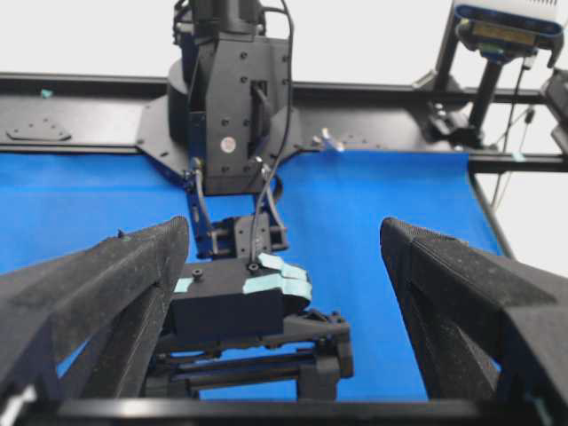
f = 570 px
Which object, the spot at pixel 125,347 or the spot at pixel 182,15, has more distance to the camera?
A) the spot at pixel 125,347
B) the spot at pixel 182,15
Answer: B
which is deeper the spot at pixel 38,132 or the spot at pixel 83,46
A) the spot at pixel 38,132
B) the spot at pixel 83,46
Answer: B
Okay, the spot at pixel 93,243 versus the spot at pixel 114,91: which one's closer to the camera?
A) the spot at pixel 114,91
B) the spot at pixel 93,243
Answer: B
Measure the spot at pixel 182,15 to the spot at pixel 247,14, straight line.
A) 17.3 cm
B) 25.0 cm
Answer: B
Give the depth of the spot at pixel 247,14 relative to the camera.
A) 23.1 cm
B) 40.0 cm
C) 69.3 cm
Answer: B
